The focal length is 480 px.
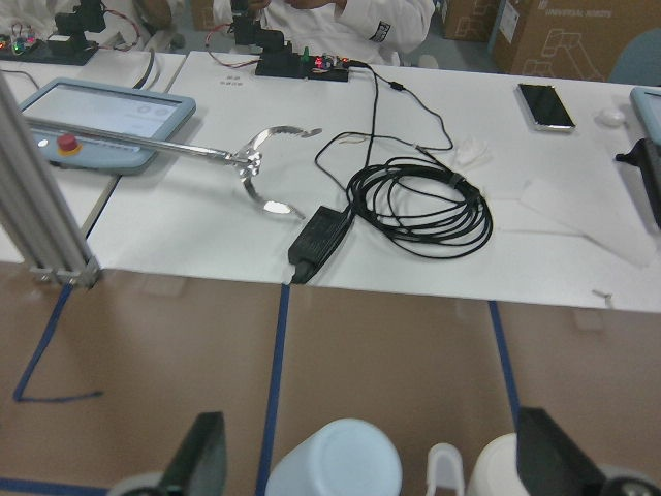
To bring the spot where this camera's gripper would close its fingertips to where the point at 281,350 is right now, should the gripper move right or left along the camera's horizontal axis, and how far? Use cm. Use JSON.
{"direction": "left", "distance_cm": 6.5}

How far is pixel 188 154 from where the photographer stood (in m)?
0.744

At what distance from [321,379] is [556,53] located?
2.452 metres

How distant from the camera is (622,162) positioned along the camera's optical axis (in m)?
0.862

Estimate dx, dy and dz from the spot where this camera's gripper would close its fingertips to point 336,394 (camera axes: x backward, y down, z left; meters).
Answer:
(-0.310, 0.085, 0.008)

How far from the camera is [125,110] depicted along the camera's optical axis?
84.9 cm

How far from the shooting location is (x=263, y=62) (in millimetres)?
1013

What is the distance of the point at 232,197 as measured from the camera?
75.8 centimetres

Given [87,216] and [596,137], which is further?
[596,137]

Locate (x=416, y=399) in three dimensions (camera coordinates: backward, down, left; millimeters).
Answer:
(-471, 148, -82)

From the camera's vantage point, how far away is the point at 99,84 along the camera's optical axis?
0.898m

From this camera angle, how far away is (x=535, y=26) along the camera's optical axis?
227.0 centimetres

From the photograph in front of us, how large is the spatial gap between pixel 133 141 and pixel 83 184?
4.14 inches

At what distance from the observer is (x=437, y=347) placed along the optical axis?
0.509 m

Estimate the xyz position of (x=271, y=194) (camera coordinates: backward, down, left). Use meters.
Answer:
(-0.767, -0.085, 0.098)

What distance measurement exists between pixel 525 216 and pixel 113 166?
0.650 m

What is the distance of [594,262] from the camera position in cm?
70.2

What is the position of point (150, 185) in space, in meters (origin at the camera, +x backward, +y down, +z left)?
(-0.768, -0.100, 0.291)

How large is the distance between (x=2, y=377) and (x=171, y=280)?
185 mm

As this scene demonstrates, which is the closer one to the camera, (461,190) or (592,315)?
(592,315)

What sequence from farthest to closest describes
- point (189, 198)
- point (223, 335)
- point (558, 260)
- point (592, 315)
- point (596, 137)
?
point (596, 137), point (189, 198), point (558, 260), point (592, 315), point (223, 335)

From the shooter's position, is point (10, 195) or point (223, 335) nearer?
point (10, 195)

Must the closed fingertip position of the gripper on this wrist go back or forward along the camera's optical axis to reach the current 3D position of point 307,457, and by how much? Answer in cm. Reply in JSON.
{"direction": "forward", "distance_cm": 11.9}

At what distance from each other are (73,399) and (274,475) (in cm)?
25.4

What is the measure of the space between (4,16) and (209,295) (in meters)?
1.167

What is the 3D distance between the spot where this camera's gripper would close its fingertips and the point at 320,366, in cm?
33.5

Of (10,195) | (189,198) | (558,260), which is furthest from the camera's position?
(189,198)
